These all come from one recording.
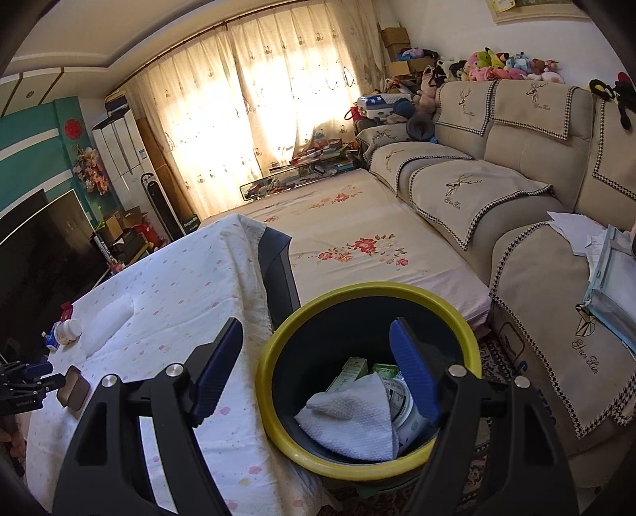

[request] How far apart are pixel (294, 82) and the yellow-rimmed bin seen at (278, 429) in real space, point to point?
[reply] 2.84 metres.
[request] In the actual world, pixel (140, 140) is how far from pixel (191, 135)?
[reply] 0.61 metres.
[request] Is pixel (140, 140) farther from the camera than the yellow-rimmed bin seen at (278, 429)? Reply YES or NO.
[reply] YES.
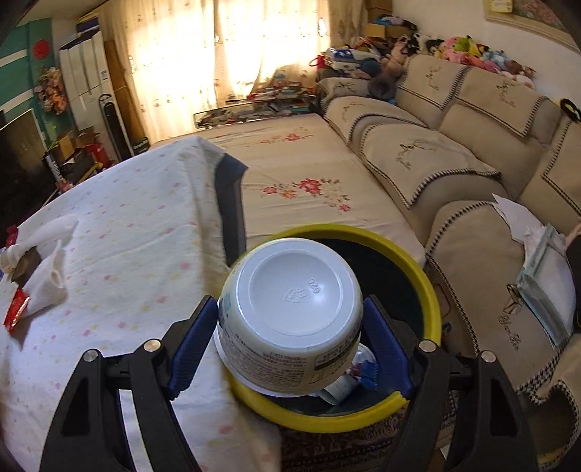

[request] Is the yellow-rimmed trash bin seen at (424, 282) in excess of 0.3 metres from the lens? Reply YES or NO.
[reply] NO.
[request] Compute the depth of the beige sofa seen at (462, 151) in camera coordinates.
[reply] 0.85 metres.
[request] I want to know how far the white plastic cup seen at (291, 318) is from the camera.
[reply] 0.10 metres.
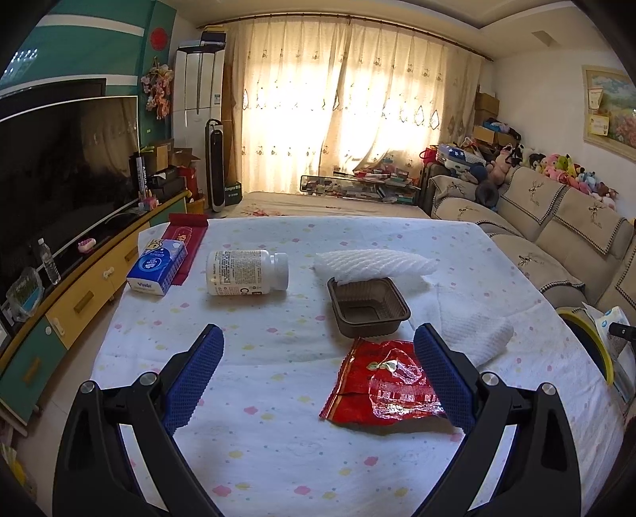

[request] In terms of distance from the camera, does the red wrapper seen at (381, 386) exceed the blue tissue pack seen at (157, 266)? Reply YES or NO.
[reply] NO.
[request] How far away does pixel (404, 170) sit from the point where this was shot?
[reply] 2.57 metres.
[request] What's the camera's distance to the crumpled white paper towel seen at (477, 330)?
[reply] 0.19 metres.
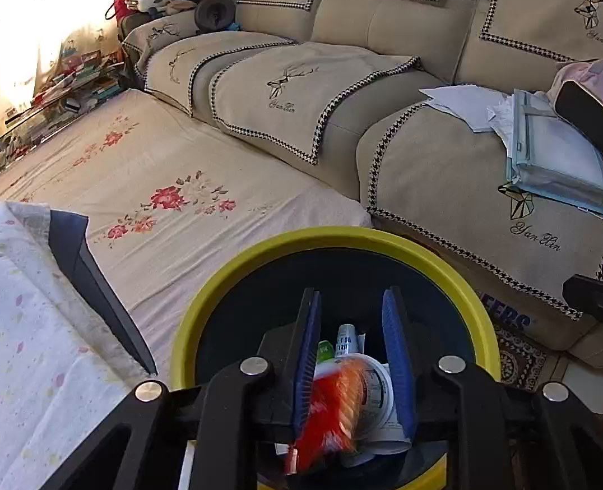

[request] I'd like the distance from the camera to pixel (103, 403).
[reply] 0.16 metres.
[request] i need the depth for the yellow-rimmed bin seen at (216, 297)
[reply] 0.27 metres.
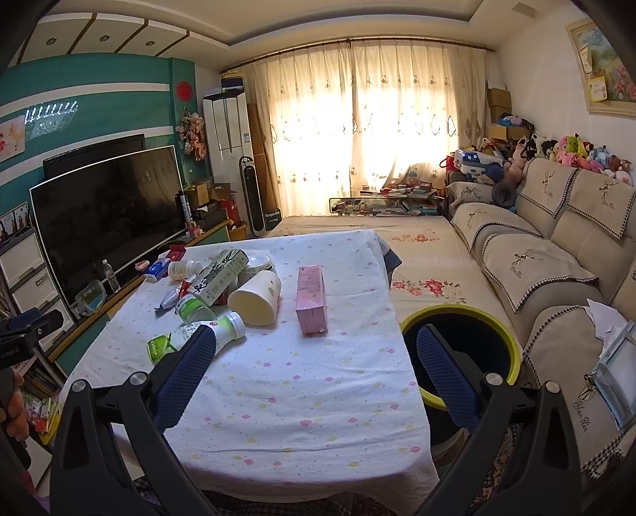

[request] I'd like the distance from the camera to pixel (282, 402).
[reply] 0.25 metres.
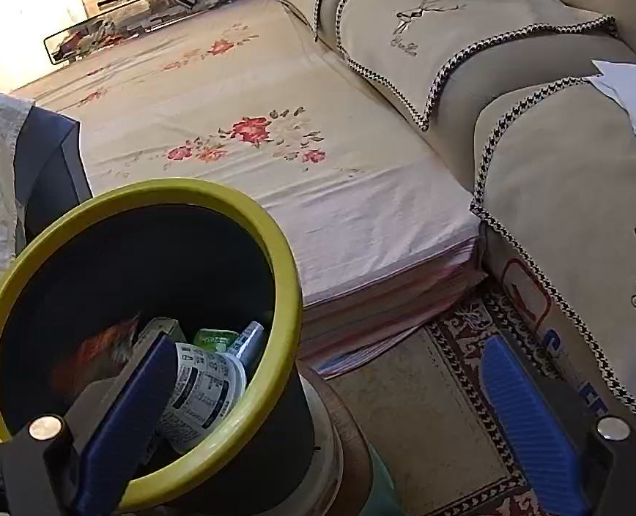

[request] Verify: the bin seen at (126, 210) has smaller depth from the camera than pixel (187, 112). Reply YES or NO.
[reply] YES.
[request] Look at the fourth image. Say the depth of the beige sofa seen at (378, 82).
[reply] 0.92 metres.
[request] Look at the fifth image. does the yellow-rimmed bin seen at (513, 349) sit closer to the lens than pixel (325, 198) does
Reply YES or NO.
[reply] YES.
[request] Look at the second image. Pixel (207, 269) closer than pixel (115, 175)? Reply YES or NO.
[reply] YES.
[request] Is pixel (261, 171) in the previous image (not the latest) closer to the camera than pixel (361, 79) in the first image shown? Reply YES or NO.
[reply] NO.
